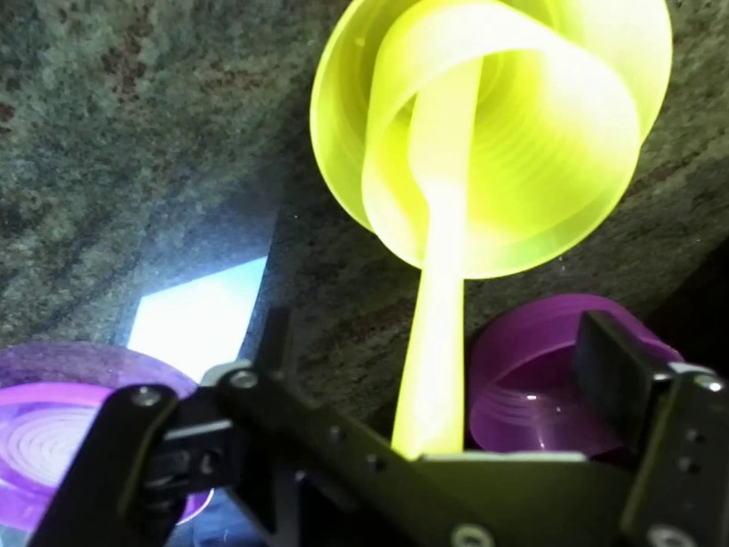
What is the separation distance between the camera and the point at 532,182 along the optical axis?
0.666 feet

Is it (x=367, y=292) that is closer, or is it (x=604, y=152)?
(x=604, y=152)

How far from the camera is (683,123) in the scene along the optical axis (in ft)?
0.852

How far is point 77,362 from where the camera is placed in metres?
0.327

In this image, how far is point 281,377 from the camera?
0.390 feet

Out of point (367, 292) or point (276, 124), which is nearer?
point (276, 124)

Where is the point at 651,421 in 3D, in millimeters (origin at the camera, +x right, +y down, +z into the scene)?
(49, 25, 99)

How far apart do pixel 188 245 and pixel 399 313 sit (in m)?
0.126

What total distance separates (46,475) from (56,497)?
0.390 meters

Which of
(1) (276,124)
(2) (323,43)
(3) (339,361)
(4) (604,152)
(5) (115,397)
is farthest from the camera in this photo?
(3) (339,361)

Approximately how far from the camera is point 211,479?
0.113m

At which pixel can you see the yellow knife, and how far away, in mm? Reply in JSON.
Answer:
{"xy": [444, 243], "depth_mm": 176}

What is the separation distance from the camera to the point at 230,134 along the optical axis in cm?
23.9

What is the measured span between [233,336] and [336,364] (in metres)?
0.068

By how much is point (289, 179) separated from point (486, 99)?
0.093 metres

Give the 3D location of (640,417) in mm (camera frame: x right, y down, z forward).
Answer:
(48, 25, 100)

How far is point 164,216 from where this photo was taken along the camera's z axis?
264mm

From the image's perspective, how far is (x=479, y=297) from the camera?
12.72 inches
